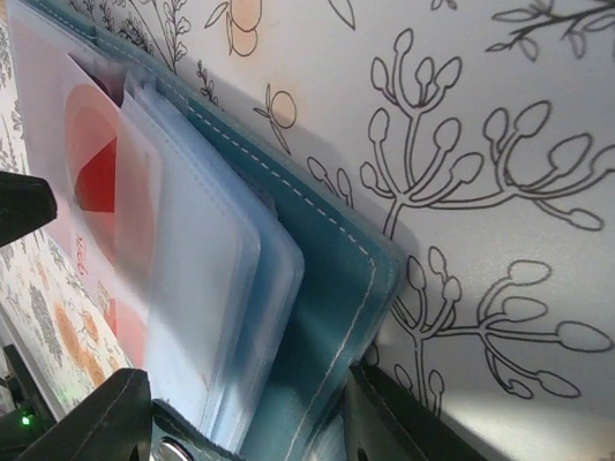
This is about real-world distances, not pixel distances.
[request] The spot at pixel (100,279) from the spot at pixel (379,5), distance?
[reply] The distance is about 12.5 cm.
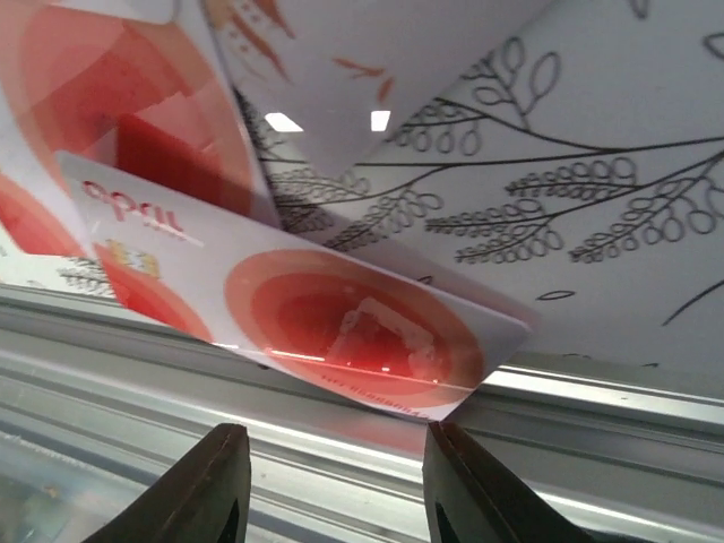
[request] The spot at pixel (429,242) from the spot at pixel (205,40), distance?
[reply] The distance is about 4.3 cm.
